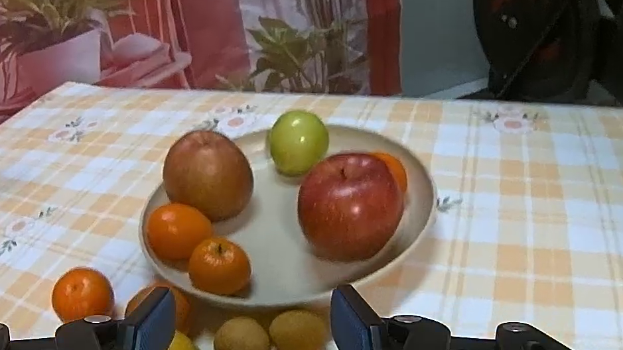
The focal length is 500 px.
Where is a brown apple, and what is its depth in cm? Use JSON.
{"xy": [208, 175], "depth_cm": 32.2}
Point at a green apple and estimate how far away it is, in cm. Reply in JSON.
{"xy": [300, 140], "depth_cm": 36.3}
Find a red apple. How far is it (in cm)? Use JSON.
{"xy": [350, 207], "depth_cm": 25.9}
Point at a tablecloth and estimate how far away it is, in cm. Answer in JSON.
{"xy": [608, 248], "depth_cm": 25.3}
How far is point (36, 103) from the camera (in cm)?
67.5
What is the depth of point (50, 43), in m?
0.715
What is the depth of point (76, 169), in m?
0.470
